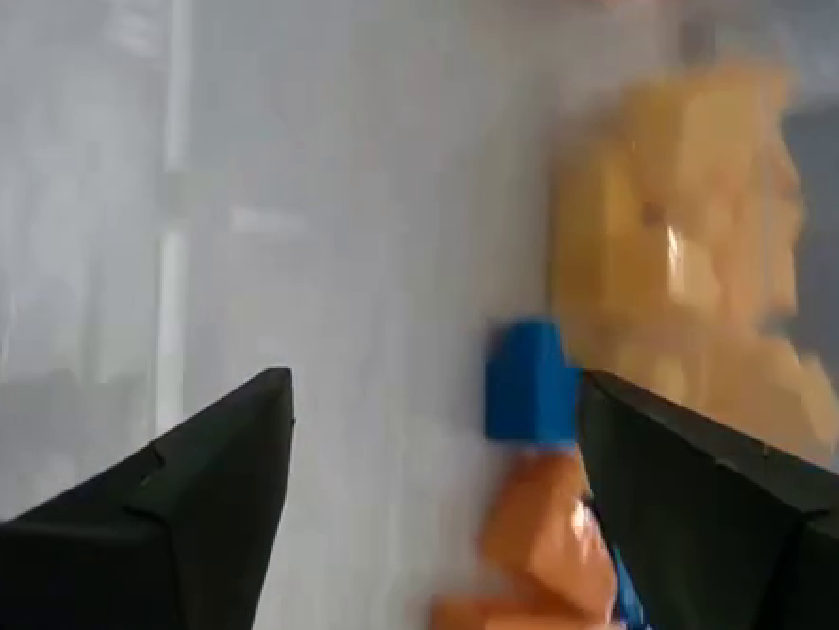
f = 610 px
**Question:** gripper cam: up or down to line up with the orange block near x=540, y=538? Tell me briefly.
**Answer:** Head down to aim at the orange block near x=540, y=538.

**Question:** Quick one: depth of the small blue block near x=532, y=383? Use centimetres. Tell me briefly.
**Answer:** About 26.5 centimeters from the camera.

**Question:** Depth of the orange block near x=540, y=538 from the viewer? Use centimetres. Tell me briefly.
**Answer:** Roughly 25.6 centimeters.

